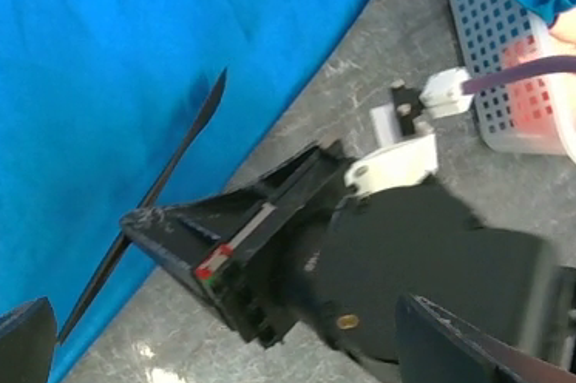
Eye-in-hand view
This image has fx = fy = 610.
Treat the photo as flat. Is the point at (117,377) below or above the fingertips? The point at (117,377) appears below the fingertips in the photo.
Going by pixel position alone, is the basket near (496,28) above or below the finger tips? In the camera image, the basket near (496,28) is above the finger tips.
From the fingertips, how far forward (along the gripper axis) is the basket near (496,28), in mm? The basket near (496,28) is 338 mm ahead.
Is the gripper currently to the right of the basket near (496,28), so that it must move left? no
